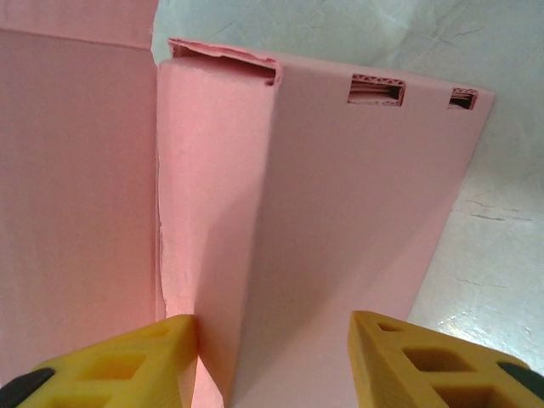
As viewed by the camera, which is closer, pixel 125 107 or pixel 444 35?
pixel 125 107

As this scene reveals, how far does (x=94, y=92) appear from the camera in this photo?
0.250ft

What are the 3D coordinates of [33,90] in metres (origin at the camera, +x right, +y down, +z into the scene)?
(-0.049, -0.024, 0.069)

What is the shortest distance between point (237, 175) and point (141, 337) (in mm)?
45

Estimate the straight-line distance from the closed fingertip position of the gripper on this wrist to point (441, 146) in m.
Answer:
0.07

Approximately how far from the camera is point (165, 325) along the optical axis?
8.2cm

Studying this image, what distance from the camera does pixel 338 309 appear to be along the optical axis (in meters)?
0.10

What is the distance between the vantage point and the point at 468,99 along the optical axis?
10.1 centimetres

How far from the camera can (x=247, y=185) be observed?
61 millimetres

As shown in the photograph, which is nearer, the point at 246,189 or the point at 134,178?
the point at 246,189

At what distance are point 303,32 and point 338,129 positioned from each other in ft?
0.42

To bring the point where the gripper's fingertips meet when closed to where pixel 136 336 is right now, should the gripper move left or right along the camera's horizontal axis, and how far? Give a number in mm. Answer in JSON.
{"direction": "left", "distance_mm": 32}

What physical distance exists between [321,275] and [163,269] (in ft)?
0.16

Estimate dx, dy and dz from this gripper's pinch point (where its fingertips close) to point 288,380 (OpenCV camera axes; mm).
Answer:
(4, 15, 1)

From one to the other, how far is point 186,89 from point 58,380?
0.06 metres

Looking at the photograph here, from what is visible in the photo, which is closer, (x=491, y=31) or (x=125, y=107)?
(x=125, y=107)

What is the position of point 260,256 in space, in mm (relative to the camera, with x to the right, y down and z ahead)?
(-1, 10, 65)

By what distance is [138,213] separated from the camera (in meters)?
0.10

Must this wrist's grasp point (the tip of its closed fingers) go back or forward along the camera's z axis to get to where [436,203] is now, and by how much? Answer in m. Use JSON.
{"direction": "forward", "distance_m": 0.024}

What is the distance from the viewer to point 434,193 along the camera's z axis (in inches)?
4.40

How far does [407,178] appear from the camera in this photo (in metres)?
0.09

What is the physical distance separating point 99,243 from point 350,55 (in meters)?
0.13

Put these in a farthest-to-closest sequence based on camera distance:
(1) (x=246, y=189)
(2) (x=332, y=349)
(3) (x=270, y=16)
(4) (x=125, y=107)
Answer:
1. (3) (x=270, y=16)
2. (2) (x=332, y=349)
3. (4) (x=125, y=107)
4. (1) (x=246, y=189)

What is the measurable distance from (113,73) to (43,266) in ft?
0.17

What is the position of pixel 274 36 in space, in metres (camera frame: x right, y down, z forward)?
(0.004, -0.093, 0.183)

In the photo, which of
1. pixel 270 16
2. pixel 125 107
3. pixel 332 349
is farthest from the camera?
pixel 270 16

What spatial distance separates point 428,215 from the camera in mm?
117
